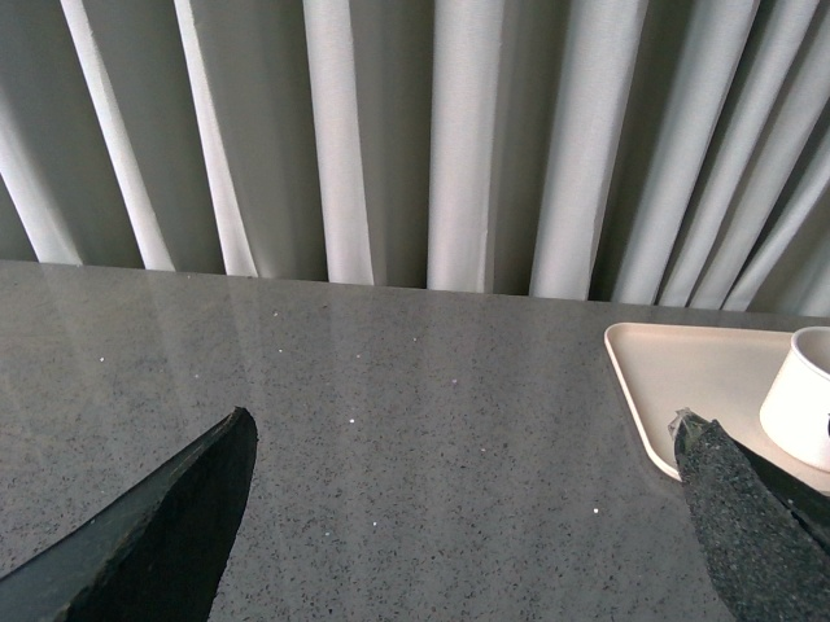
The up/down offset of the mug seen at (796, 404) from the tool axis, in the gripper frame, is 18.5 centimetres down.
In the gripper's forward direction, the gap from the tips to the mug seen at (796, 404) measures 23.0 centimetres.
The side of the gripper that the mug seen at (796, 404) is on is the right.
